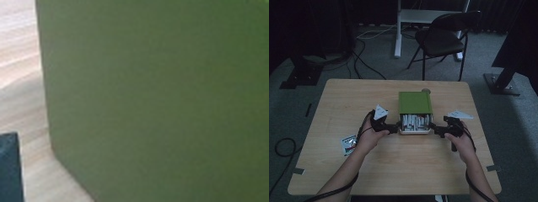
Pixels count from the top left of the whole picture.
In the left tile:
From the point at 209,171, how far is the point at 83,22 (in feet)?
0.225

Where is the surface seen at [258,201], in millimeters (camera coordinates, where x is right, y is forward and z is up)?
(32, 108, -26)

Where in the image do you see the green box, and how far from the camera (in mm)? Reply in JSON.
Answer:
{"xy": [203, 124], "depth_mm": 116}

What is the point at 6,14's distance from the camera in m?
0.338

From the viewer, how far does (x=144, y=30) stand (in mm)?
124

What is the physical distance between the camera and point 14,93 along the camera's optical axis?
0.264 m

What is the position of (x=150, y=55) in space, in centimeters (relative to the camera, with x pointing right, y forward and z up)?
(0.5, 12.6, 1.3)

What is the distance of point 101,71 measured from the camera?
15.3 centimetres

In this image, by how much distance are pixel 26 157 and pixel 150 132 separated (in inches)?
4.12

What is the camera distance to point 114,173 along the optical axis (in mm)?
172

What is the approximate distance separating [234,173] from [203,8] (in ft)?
0.143

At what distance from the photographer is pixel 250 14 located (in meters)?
0.092

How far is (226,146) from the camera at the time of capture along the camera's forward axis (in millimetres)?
111

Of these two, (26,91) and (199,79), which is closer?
(199,79)

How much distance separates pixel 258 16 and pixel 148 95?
51mm

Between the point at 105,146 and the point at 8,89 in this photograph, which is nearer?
the point at 105,146

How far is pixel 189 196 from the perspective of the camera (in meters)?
0.134

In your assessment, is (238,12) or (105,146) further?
(105,146)
